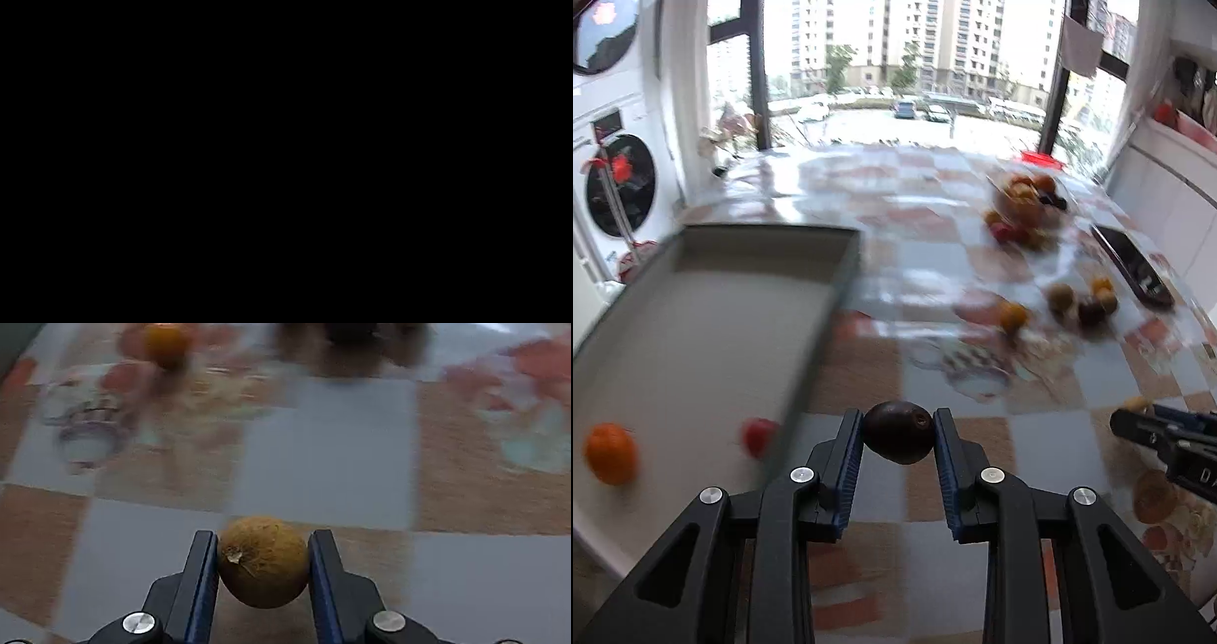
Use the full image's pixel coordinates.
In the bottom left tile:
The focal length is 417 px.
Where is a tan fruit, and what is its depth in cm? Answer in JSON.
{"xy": [262, 562], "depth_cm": 10.2}
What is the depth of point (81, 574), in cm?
15.3
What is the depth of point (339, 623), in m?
0.07
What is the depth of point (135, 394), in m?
0.20
